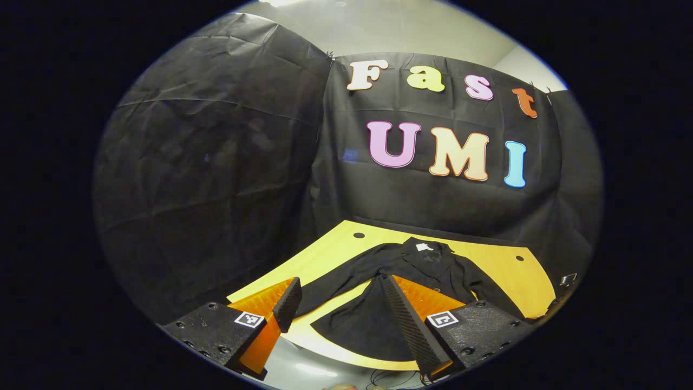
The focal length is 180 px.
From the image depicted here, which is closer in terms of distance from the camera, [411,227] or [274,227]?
[274,227]

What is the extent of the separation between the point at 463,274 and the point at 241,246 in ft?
2.73

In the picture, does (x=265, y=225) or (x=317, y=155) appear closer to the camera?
(x=265, y=225)

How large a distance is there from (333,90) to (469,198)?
44.06 inches

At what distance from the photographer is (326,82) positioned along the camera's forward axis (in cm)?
91.8

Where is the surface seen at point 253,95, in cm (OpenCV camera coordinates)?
(-37.5, -46.6, 49.6)

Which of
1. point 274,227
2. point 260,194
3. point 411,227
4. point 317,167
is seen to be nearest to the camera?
point 260,194

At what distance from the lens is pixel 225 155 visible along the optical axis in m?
0.47

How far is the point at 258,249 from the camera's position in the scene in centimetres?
67.0

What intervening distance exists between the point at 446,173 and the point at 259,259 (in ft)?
3.43

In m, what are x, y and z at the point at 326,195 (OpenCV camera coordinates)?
(-0.127, -0.013, 1.080)

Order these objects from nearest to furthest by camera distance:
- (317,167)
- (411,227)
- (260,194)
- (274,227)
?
(260,194), (274,227), (411,227), (317,167)

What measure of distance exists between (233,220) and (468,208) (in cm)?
110.8

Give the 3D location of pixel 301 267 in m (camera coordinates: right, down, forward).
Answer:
(-0.142, 0.254, 0.492)

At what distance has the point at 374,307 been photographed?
0.33 metres

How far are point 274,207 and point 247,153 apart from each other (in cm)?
31.7

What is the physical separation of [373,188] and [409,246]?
1.468 ft

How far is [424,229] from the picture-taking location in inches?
34.71

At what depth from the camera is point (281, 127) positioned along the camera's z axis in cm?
70.5

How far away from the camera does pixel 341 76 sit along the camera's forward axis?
0.91m

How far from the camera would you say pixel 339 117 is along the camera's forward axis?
3.209 ft

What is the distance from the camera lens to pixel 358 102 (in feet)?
2.99
